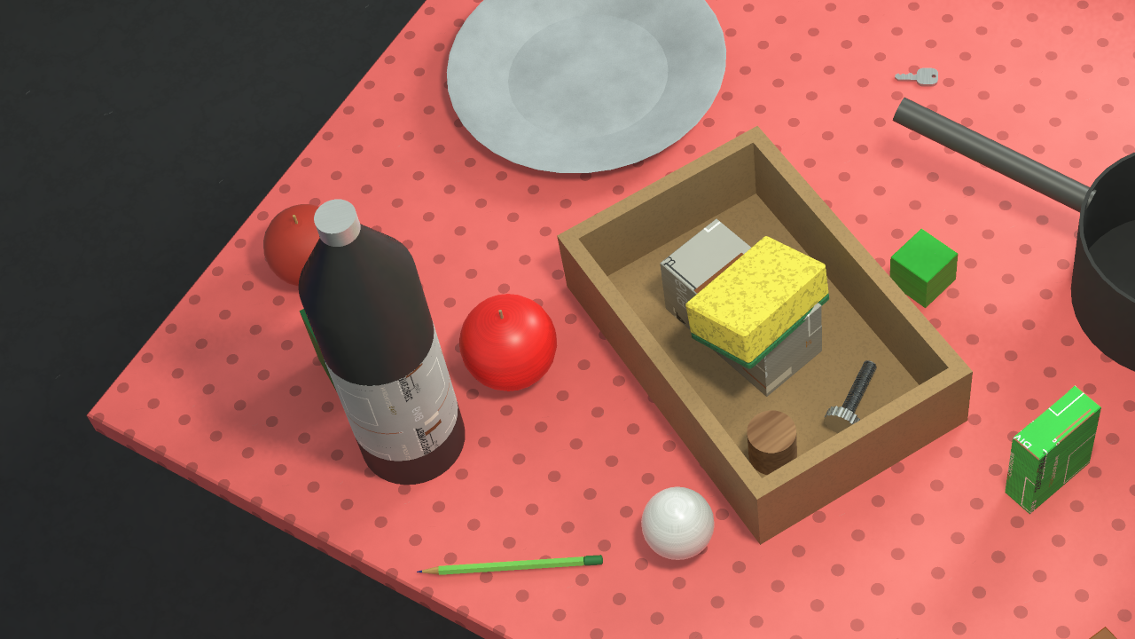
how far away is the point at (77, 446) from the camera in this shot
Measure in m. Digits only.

2.60

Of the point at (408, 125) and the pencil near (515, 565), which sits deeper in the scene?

point at (408, 125)

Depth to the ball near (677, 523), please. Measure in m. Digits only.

1.53

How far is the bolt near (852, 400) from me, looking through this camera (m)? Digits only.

1.61

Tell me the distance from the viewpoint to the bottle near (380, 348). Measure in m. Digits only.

1.47

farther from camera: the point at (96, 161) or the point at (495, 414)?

point at (96, 161)

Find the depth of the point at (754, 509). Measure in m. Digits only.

1.53

